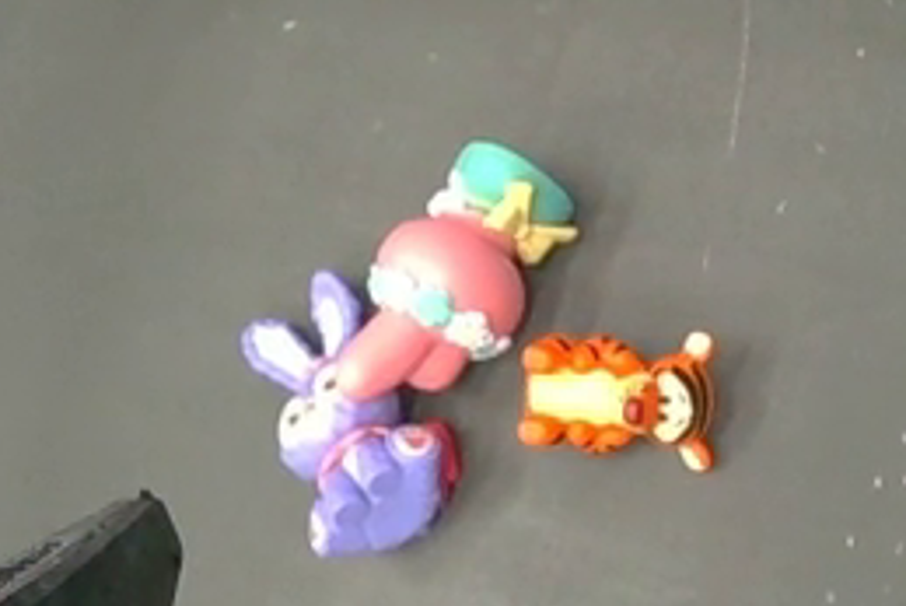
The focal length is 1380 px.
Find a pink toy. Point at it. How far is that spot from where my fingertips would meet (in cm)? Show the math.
Where the fingertips would meet: at (560, 531), depth ≈ 14.9 cm
Pink toy: at (449, 264), depth ≈ 35.8 cm
Forward = object depth - fingertip depth = 35.8 - 14.9 = 20.9 cm
Right of the fingertips ≈ -3.4 cm
Down from the fingertips ≈ -4.1 cm
Straight-line distance = sqrt(forward^2 + right^2 + down^2) = sqrt(20.9^2 + (-3.4)^2 + (-4.1)^2) = 21.6 cm
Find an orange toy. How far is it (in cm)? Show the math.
Pixel: (599, 394)
Edges: (527, 394), (716, 403)
Size in the image = sqrt((716 - 527)^2 + (403 - 394)^2) = 189 px
True size ≈ 4.8 cm
Distance = focal length * true size / size in the image = 1380 * 4.8 / 189 = 35.0 cm
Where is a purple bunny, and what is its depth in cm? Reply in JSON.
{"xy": [379, 474], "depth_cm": 35.3}
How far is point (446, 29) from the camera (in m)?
0.435
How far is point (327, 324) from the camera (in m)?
0.406
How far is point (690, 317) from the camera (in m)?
0.368
